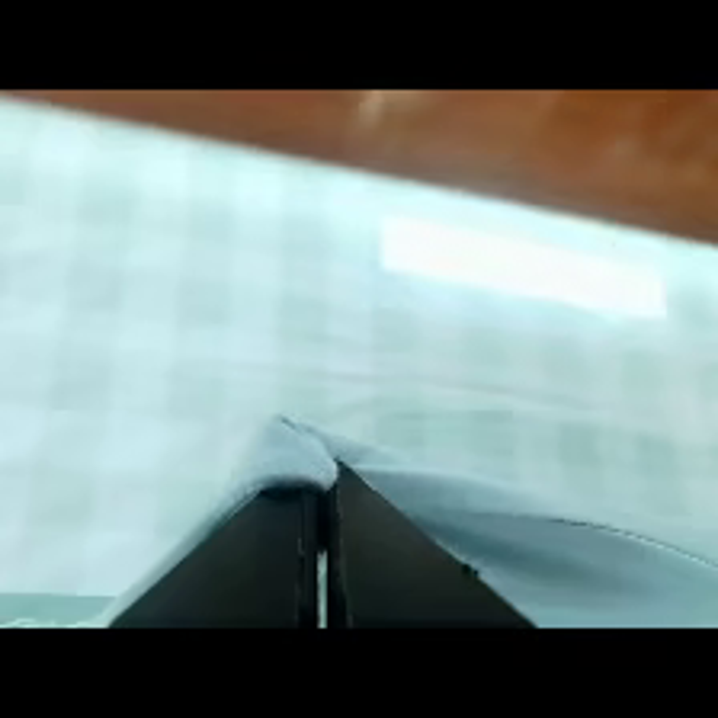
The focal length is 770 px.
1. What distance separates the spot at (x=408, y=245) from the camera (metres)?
0.658
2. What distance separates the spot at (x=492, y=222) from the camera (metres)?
0.699
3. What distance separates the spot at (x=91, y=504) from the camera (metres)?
0.492
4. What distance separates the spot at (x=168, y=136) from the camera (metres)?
0.630
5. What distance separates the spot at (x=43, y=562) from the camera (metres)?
0.469
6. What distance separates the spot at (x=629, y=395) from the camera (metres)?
0.667
